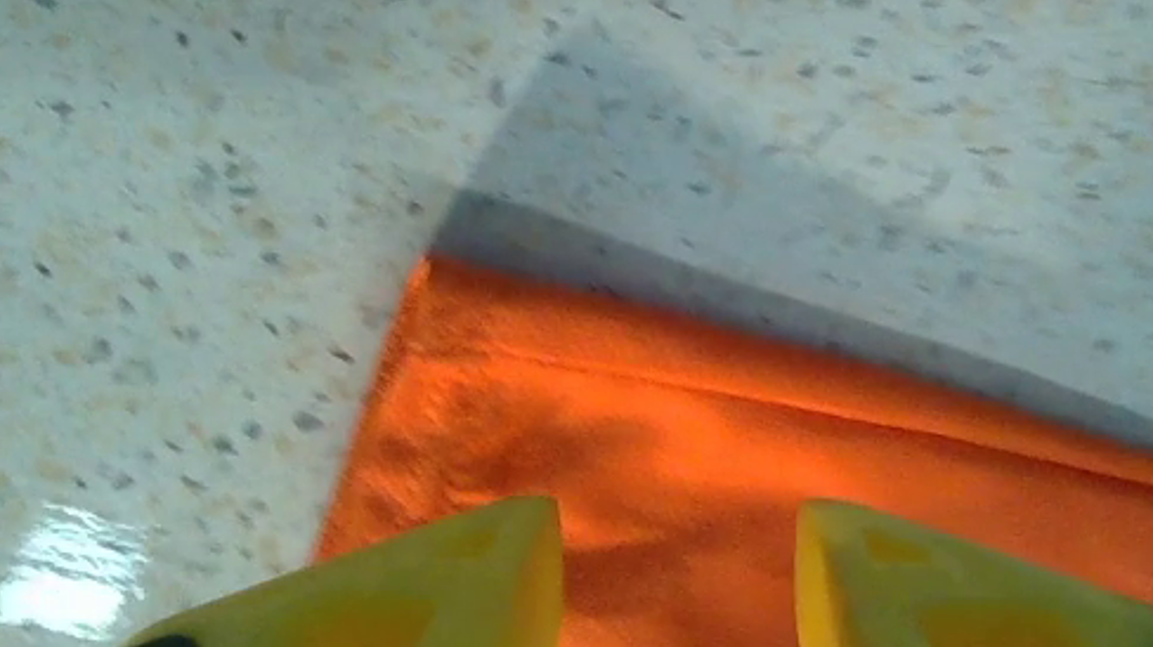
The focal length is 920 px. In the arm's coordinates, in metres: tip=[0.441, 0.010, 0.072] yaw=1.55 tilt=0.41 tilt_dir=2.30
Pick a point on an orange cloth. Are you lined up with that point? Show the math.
Orange cloth: pixel (676, 435)
Spot straight below the gripper: (579, 378)
Error right in the image ≈ 0.017 m
Error up in the image ≈ -0.014 m
Image right, in the arm's axes = (cos(yaw), sin(yaw)) = (cos(1.55), sin(1.55)) = (0.021, 1.000)
Image up, in the arm's axes = (-sin(yaw), cos(yaw)) = (-1.000, 0.021)
Move = error right * image right + error up * image up = 0.017 * (0.021, 1.000) + (-0.014) * (-1.000, 0.021) = (0.014, 0.017) m
Target = tip + move = (0.441, 0.010) + (0.014, 0.017) = (0.455, 0.027) m
Distance to move = sqrt(0.014^2 + 0.017^2) = 0.022 m
Lined up (within 0.02 m)? 0.022 >= 0.02, so no
